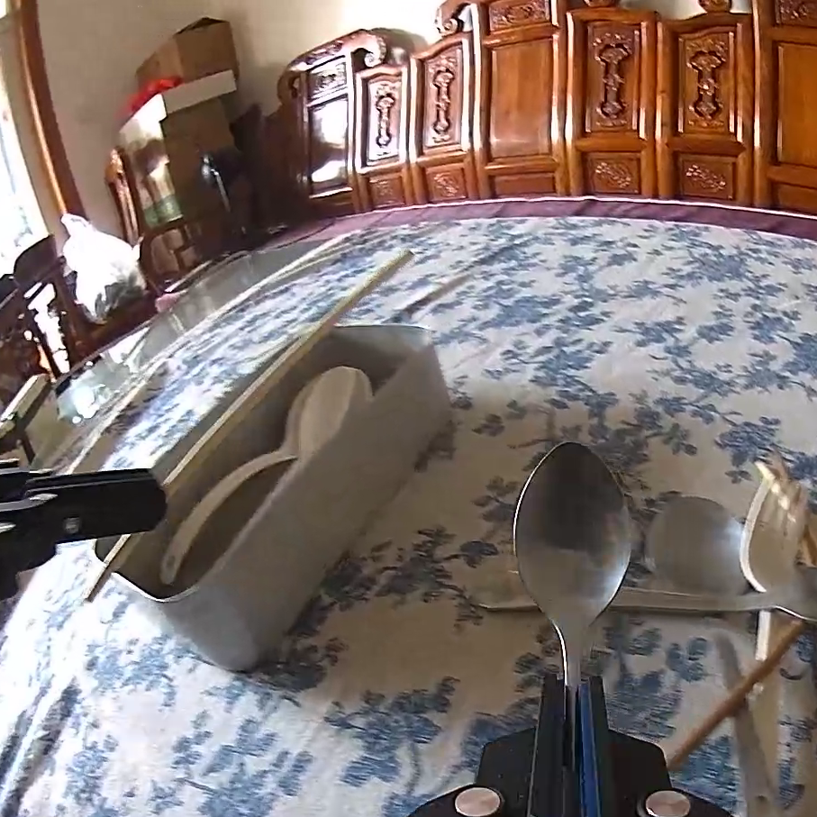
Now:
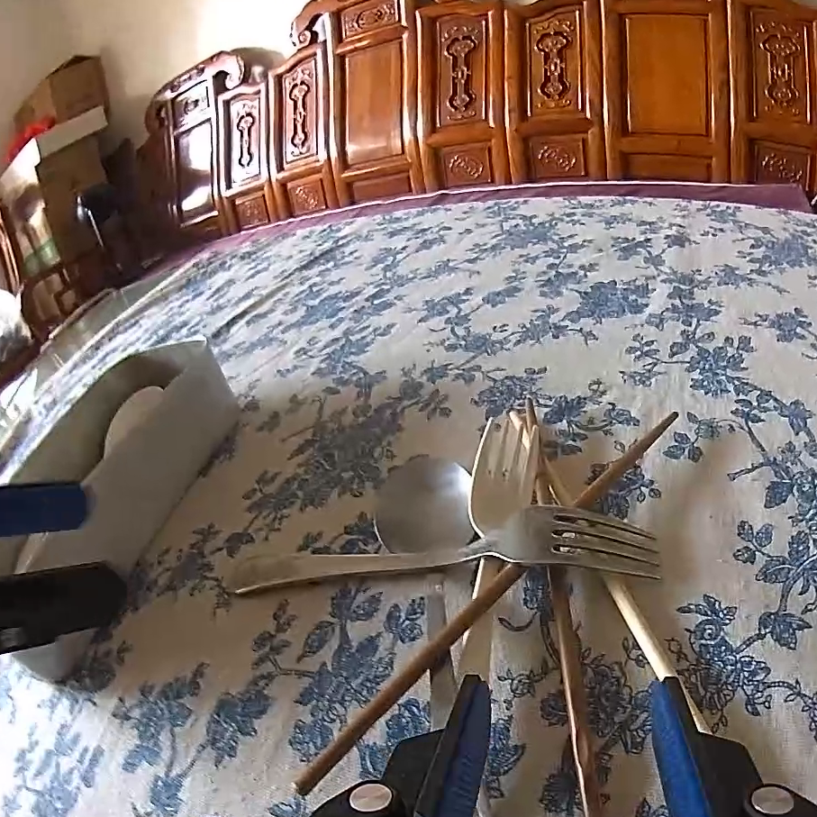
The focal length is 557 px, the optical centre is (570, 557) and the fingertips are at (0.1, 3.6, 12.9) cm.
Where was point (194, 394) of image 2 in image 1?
[417, 384]
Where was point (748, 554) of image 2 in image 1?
out of view
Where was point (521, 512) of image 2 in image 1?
[797, 571]
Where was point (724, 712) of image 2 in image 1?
out of view
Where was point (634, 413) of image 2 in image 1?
out of view
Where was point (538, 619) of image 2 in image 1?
[810, 671]
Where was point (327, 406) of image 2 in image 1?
[557, 420]
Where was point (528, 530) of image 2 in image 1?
[807, 589]
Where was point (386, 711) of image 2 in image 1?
[695, 749]
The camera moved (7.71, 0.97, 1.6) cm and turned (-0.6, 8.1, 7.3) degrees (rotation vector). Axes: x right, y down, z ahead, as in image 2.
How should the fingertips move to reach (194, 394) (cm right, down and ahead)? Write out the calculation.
In image 1: (417, 384)
Lens distortion: too large to triangulate
Depth ≈ 24.5 cm
Right of the camera ≈ -20.8 cm
Down from the camera ≈ -9.0 cm
Offset = (right, down, depth) - fingertips = (-20.8, -9.0, 24.5) - (0.1, 3.6, 12.9) = (-20.9, -12.6, 11.6) cm
Between the fingers? no
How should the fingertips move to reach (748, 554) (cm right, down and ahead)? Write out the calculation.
In image 1: out of view, so can't triangulate
Depth ≈ 19.7 cm
Right of the camera ≈ 6.5 cm
Down from the camera ≈ -0.1 cm
Offset = (right, down, depth) - fingertips = (6.5, -0.1, 19.7) - (0.1, 3.6, 12.9) = (6.4, -3.7, 6.8) cm
Between the fingers? no
